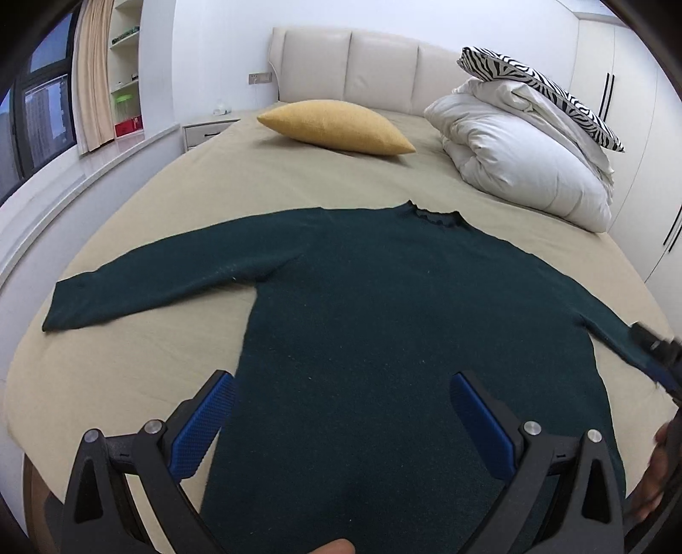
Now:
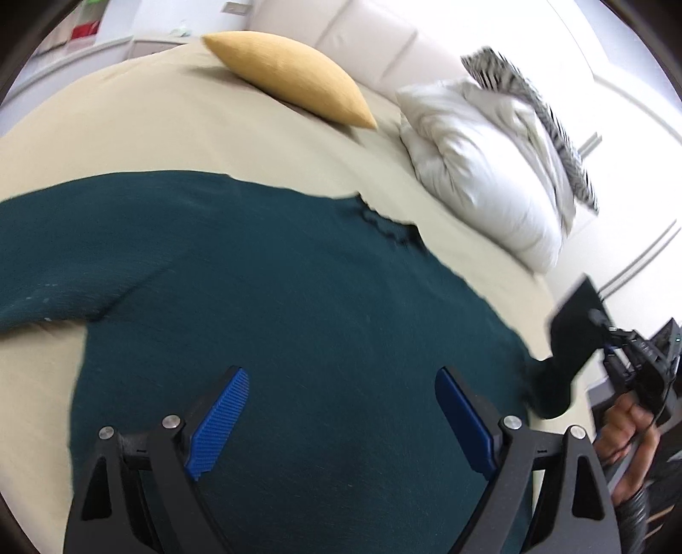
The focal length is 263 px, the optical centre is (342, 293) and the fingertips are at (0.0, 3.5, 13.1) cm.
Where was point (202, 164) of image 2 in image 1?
[302, 204]
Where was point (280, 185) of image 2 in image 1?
[355, 207]
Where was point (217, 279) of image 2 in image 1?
[330, 257]
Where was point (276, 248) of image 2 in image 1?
[361, 239]
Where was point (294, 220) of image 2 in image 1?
[369, 224]
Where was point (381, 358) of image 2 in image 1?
[439, 290]
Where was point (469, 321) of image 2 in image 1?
[518, 270]
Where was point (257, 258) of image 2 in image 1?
[351, 245]
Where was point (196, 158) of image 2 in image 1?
[297, 202]
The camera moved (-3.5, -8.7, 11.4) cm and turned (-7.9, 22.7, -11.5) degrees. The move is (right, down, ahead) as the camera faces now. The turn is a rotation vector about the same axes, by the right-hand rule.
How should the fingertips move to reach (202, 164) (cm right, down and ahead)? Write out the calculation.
Match in image 1: (302, 204)
Lens distortion: too large to triangulate
Estimated depth ~ 20.0 cm
Right of the camera ~ -13.2 cm
Down from the camera ~ -12.2 cm
From the fingertips = (right, down, depth) - fingertips = (-13.2, -12.2, 20.0) - (0.0, 3.5, 13.1) = (-13.2, -15.7, 6.9) cm
Between the fingers? no
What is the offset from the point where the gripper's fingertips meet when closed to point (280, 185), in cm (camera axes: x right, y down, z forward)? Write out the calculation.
Match in image 1: (355, 207)
Lens distortion: too large to triangulate
Estimated depth ~ 24.6 cm
Right of the camera ~ -6.3 cm
Down from the camera ~ -11.0 cm
From the fingertips = (right, down, depth) - fingertips = (-6.3, -11.0, 24.6) - (0.0, 3.5, 13.1) = (-6.3, -14.5, 11.5) cm
Between the fingers? no
